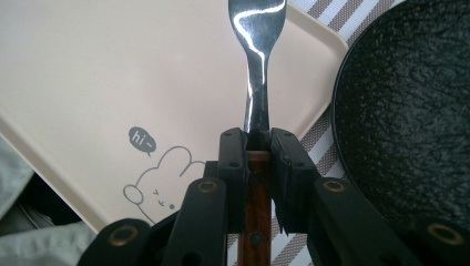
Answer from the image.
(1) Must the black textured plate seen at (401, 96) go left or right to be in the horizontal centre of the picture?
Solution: Left
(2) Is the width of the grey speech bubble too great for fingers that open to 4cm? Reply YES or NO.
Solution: NO
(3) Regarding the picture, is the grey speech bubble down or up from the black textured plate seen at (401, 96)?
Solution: Down
